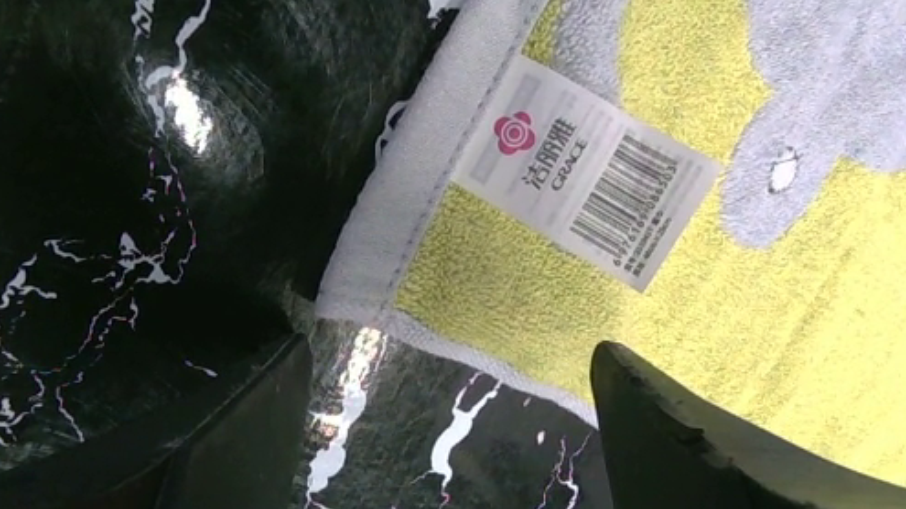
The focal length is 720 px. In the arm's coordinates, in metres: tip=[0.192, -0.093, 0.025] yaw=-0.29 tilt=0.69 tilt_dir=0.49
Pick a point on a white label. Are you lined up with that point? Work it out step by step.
White label: pixel (568, 163)
Where the gripper would land if it went straight down: (411, 325)
Offset right in the picture ≈ 0.028 m
Offset up in the picture ≈ 0.039 m
Picture right, in the arm's axes = (cos(yaw), sin(yaw)) = (cos(-0.29), sin(-0.29)) = (0.958, -0.286)
Picture up, in the arm's axes = (-sin(yaw), cos(yaw)) = (0.286, 0.958)
Move = offset right · picture right + offset up · picture up = 0.028 · (0.958, -0.286) + 0.039 · (0.286, 0.958) = (0.038, 0.029) m
New position = tip + move = (0.192, -0.093) + (0.038, 0.029) = (0.230, -0.064) m
Length of the move = √(0.038² + 0.029²) = 0.048 m
Lined up (within 0.02 m)? 0.048 ≥ 0.02, so no
